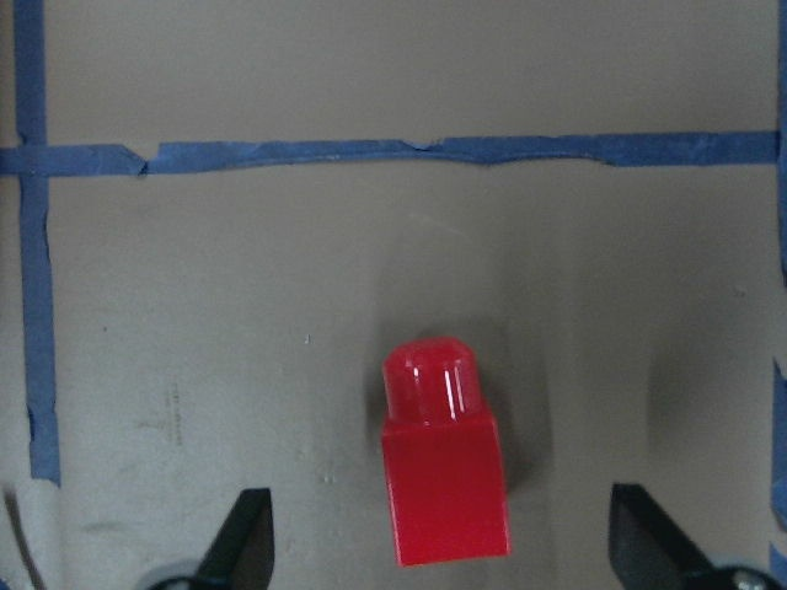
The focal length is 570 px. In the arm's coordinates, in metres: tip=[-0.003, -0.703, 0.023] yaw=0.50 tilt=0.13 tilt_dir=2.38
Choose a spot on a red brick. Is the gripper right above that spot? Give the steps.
Red brick: at (442, 473)
Going straight down, the gripper lands at: (438, 500)
Gap right in the image ≈ 0.001 m
Gap up in the image ≈ 0.010 m
Image right, in the arm's axes = (cos(yaw), sin(yaw)) = (cos(0.50), sin(0.50)) = (0.878, 0.479)
Image up, in the arm's axes = (-sin(yaw), cos(yaw)) = (-0.479, 0.878)
Move = gap right * image right + gap up * image up = 0.001 * (0.878, 0.479) + 0.010 * (-0.479, 0.878) = (-0.004, 0.009) m
Goal = tip + move = (-0.003, -0.703) + (-0.004, 0.009) = (-0.007, -0.694) m
Distance to move = sqrt((-0.004)^2 + 0.009^2) = 0.010 m
Lined up (within 0.02 m)? 0.010 < 0.02, so yes
